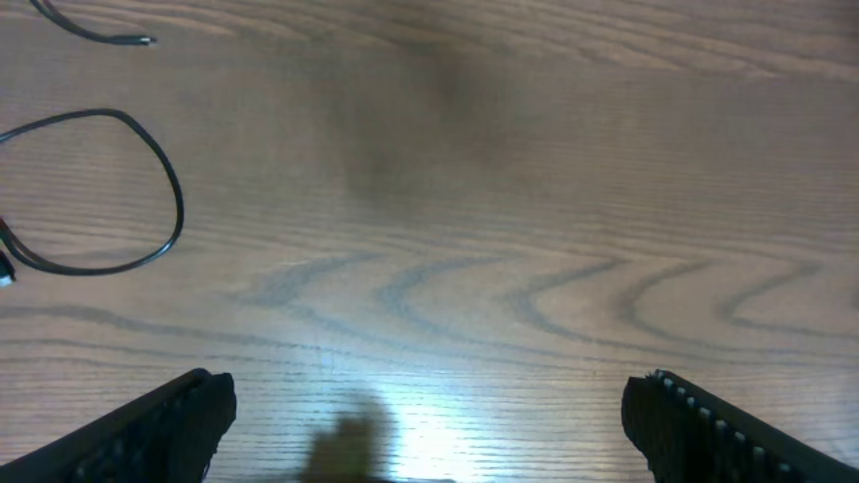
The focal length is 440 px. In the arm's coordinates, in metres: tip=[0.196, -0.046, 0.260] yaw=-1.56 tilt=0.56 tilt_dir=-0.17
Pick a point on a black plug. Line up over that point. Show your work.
Black plug: pixel (7, 270)
Going straight down, the gripper lands at: (393, 311)
Error right in the picture ≈ -0.295 m
Error up in the picture ≈ 0.029 m
Picture right, in the arm's axes = (cos(yaw), sin(yaw)) = (cos(-1.56), sin(-1.56)) = (0.011, -1.000)
Picture up, in the arm's axes = (-sin(yaw), cos(yaw)) = (1.000, 0.011)
Move = error right × picture right + error up × picture up = -0.295 × (0.011, -1.000) + 0.029 × (1.000, 0.011) = (0.026, 0.295) m
New position = tip + move = (0.196, -0.046) + (0.026, 0.295) = (0.222, 0.249) m
Length of the move = √(0.026² + 0.295²) = 0.296 m
Already lined up (within 0.02 m)? 0.296 ≥ 0.02, so no
